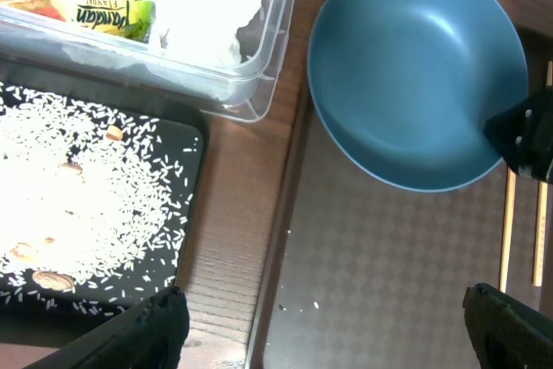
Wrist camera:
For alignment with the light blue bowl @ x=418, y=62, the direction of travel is right.
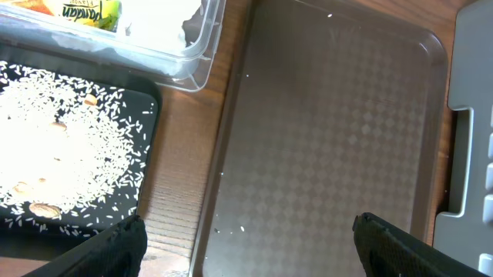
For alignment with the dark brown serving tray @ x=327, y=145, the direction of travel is right.
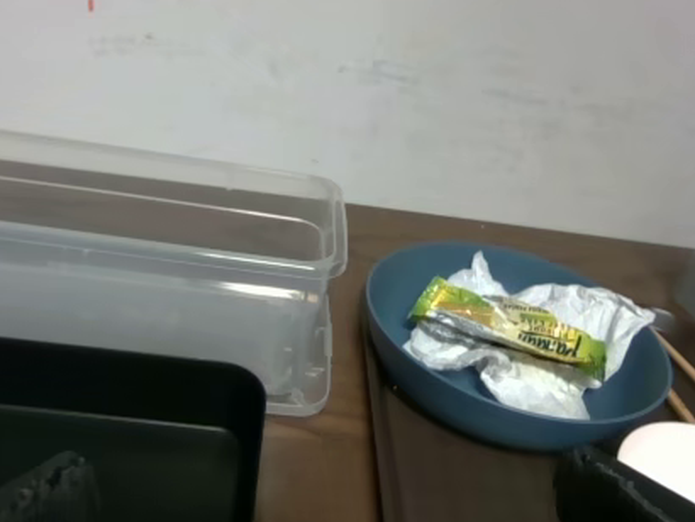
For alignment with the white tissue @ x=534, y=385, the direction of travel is right.
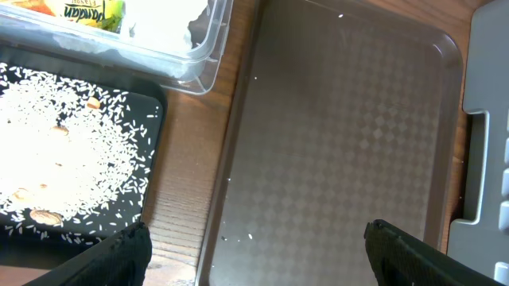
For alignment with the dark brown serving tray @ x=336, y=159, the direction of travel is right.
